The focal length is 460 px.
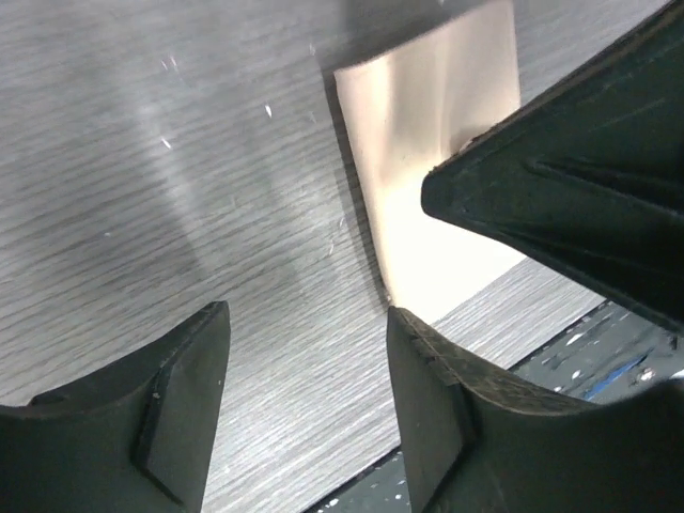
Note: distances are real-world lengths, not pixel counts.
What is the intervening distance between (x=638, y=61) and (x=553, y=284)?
18.3cm

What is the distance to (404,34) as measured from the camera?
167 millimetres

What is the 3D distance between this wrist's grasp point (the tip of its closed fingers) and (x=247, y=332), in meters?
0.034

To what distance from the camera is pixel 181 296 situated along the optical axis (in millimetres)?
154

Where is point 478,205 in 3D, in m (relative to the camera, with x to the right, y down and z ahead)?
(0.038, -0.014, 0.131)

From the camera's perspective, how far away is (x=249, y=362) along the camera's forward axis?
0.575ft

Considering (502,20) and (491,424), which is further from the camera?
(502,20)

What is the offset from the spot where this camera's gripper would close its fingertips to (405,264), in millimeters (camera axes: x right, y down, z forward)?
(38, -15, 42)

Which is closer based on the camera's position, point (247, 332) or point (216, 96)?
point (216, 96)

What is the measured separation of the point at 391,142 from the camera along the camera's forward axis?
167 millimetres

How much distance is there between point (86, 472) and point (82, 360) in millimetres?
103

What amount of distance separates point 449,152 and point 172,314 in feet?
0.394

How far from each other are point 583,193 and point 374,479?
0.586 feet

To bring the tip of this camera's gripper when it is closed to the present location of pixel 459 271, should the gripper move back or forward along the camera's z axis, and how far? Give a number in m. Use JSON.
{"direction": "forward", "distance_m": 0.061}

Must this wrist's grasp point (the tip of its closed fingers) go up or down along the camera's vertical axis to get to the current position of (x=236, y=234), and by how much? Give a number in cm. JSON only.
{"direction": "up", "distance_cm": 2.6}

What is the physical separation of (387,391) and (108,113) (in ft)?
0.537

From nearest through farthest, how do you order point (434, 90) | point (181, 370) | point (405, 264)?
1. point (181, 370)
2. point (434, 90)
3. point (405, 264)

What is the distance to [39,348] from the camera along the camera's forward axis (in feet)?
0.445

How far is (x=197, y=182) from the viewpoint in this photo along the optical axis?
5.73 inches

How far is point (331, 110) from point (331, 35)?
0.079 feet

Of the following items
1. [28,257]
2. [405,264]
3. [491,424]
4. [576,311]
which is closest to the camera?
[491,424]

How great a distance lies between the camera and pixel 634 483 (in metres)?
0.042

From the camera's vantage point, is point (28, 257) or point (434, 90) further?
point (434, 90)

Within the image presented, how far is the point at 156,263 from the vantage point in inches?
5.76

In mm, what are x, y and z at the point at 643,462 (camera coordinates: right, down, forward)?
(26, 18, 40)

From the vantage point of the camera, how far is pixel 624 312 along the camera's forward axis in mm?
303

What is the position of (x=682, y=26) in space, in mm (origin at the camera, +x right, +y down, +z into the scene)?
(60, -41, 84)
